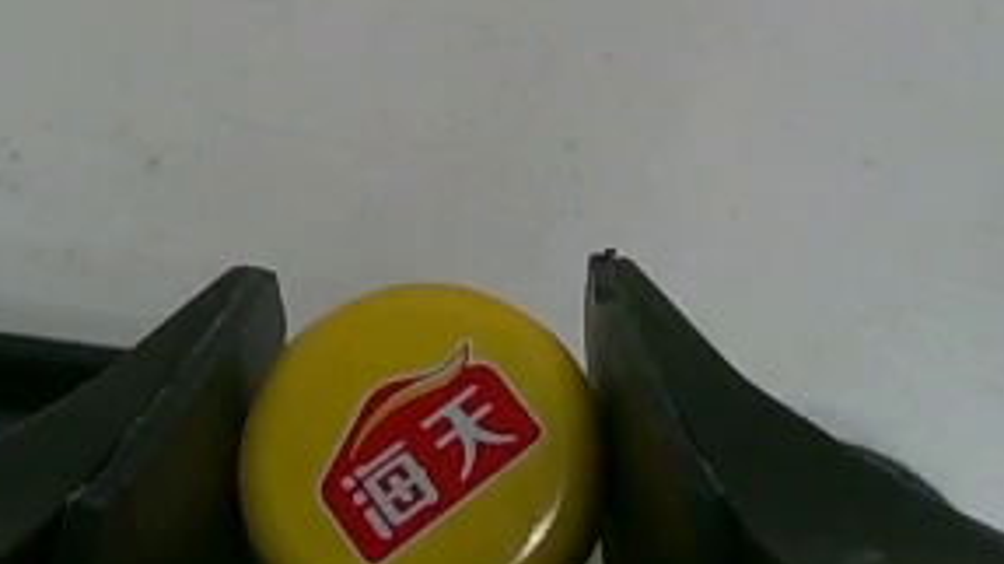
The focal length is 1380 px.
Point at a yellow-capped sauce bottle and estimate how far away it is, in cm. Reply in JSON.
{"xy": [421, 460], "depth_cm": 11.9}
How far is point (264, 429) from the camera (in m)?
0.122
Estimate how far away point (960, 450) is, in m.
0.338
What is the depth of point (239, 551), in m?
0.119
